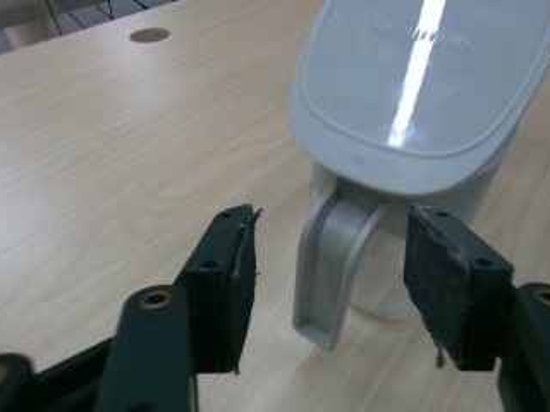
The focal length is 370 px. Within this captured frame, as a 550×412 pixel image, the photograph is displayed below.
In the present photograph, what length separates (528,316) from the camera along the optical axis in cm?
6.1

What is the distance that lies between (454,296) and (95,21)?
5.915ft

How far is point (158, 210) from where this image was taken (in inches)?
10.23

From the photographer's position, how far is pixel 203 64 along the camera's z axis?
41.8cm

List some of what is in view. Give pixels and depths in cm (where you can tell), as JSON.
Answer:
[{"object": "glossy grey plastic lid", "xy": [425, 78]}, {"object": "pitcher", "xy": [368, 284], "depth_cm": 19.1}]

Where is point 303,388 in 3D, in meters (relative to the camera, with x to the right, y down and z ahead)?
(0.013, 0.086, 0.174)

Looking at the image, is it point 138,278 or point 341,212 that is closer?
point 341,212

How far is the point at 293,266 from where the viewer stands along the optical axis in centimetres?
22.2

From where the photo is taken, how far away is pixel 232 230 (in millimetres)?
92

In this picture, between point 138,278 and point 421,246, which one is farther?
point 138,278

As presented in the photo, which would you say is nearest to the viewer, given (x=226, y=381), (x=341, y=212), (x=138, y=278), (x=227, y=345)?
(x=227, y=345)

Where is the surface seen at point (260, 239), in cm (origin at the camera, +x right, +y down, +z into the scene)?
(-0.9, 2.1, 23.8)

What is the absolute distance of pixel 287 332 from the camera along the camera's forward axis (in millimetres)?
194

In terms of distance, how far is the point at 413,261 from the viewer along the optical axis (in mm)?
101

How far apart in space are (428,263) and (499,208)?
199mm

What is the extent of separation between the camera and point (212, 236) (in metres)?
0.091

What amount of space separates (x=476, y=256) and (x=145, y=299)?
68mm

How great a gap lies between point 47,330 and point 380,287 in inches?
6.87
